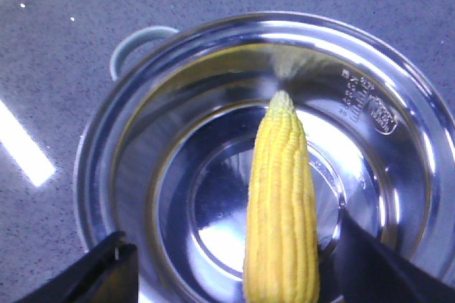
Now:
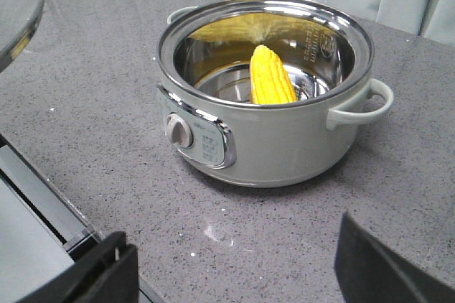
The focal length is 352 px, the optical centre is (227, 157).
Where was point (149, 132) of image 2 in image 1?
hidden
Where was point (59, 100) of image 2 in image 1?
out of view
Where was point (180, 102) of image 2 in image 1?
hidden
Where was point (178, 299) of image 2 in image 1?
out of view
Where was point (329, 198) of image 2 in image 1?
out of view
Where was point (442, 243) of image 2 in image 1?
out of view
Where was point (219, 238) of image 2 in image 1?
out of view
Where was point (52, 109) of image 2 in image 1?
out of view
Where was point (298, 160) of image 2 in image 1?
out of view
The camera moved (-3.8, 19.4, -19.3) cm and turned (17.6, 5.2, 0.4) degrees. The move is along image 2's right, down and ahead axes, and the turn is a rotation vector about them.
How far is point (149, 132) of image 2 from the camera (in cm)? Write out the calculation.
Match in image 1: hidden, so can't triangulate
Depth by eye ≈ 50.2 cm
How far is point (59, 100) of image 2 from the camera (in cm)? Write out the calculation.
Match in image 1: out of view, so can't triangulate
Depth by eye ≈ 56.2 cm
